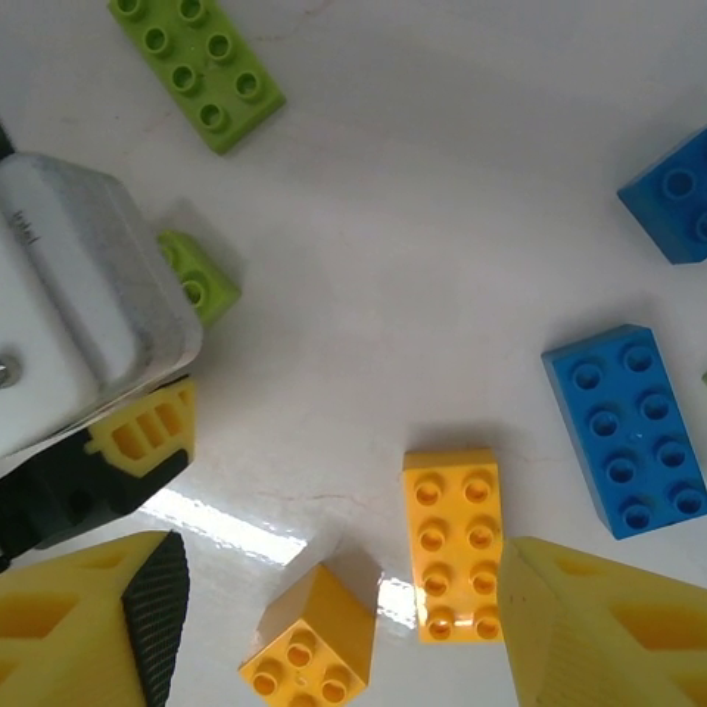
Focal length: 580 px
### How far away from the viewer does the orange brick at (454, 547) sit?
19.5cm

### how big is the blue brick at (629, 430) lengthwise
6.5cm

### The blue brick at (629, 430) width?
3.4cm

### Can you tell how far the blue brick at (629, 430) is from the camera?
18.3cm

